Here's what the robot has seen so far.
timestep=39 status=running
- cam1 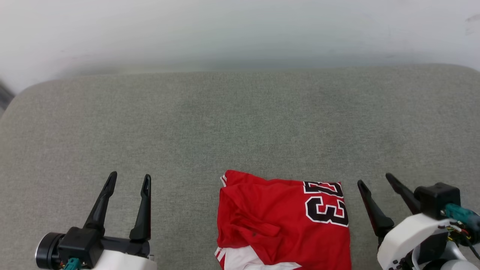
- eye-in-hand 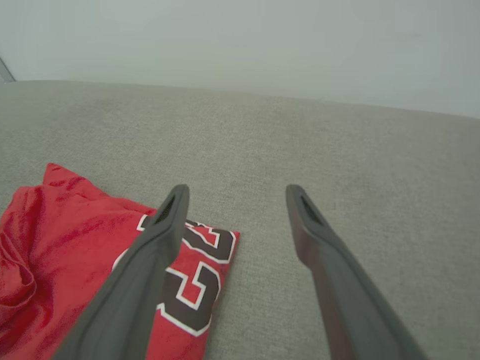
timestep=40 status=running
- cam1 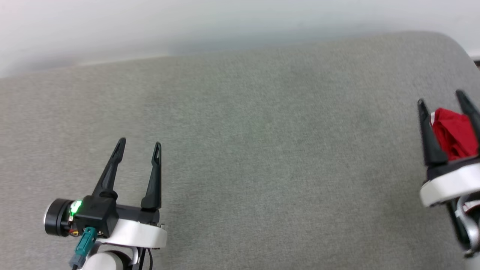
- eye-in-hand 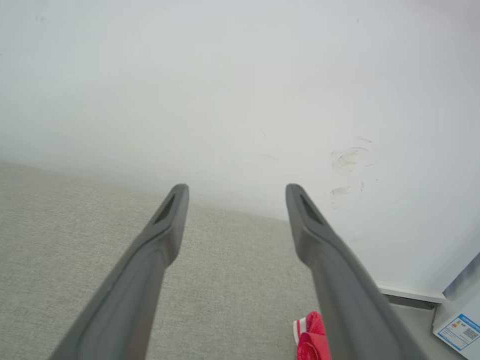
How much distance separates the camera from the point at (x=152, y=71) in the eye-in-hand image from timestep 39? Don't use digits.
Sixty-five centimetres.
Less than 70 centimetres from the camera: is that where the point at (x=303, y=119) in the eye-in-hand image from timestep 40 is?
Yes.
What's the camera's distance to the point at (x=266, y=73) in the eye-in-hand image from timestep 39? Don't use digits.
Fifty-seven centimetres.
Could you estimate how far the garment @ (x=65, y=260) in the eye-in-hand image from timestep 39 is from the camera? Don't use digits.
Eighteen centimetres.
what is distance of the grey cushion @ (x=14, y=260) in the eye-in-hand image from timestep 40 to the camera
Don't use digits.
Twenty-six centimetres.
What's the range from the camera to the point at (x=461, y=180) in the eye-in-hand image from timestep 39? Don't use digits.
Twenty-seven centimetres.
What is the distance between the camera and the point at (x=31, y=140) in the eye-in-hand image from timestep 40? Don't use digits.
Fifty-nine centimetres.
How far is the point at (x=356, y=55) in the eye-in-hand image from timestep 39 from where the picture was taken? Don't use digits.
Fifty centimetres.
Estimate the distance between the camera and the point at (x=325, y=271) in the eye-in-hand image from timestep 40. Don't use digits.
Seven centimetres.
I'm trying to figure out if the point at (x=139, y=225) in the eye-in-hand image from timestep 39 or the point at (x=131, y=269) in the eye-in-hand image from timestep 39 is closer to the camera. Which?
The point at (x=131, y=269) in the eye-in-hand image from timestep 39.
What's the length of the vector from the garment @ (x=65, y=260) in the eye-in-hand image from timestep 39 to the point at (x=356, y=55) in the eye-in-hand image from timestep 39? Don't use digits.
Fifty-nine centimetres.
